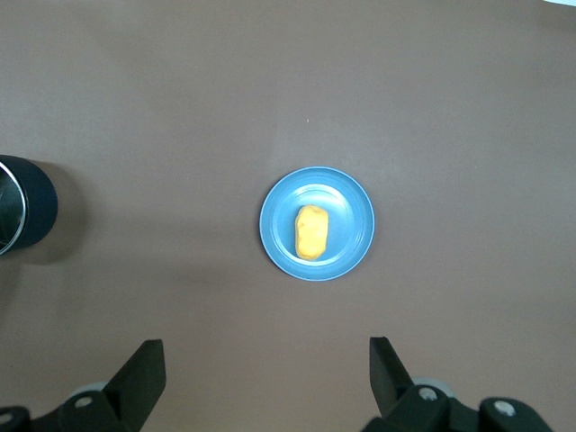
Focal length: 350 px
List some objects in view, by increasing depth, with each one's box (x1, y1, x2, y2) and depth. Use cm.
1. dark blue cup: [0, 155, 58, 256]; 51.4 cm
2. blue plate: [259, 166, 374, 281]; 61.2 cm

